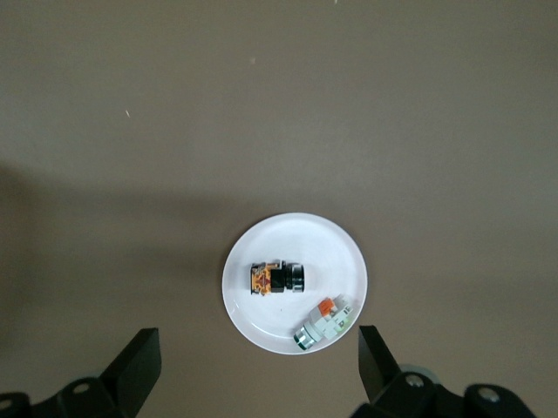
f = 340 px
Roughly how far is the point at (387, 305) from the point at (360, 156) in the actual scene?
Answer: about 0.202 metres
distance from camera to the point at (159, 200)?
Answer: about 0.421 metres
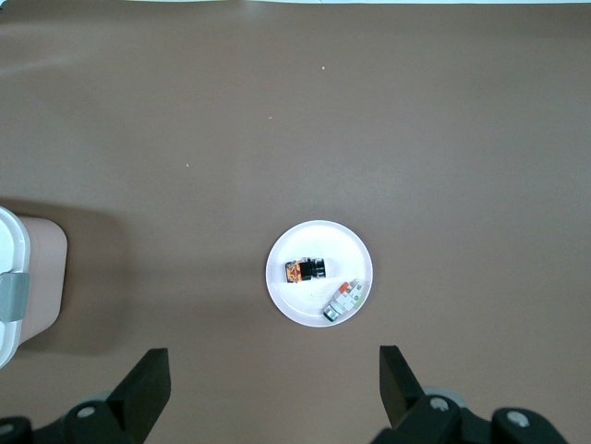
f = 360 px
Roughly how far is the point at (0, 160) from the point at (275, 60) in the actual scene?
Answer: about 0.513 metres
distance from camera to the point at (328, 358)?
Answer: about 0.633 metres
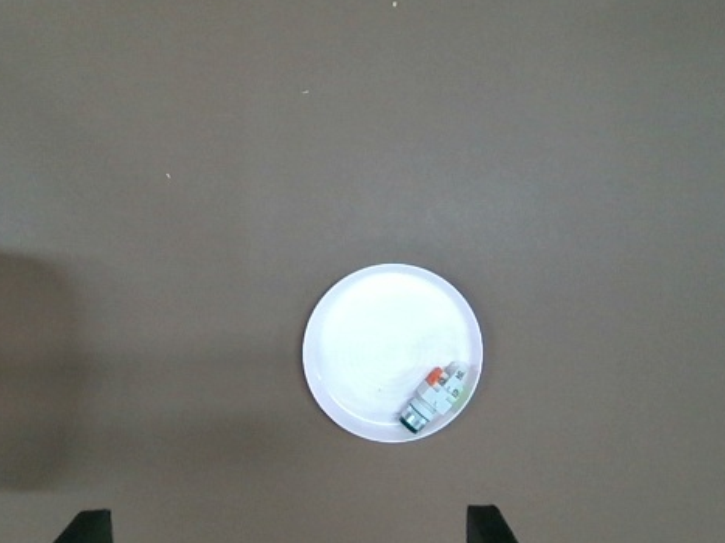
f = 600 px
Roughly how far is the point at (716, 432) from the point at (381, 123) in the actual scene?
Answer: about 0.481 metres
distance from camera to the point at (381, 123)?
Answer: about 0.631 metres
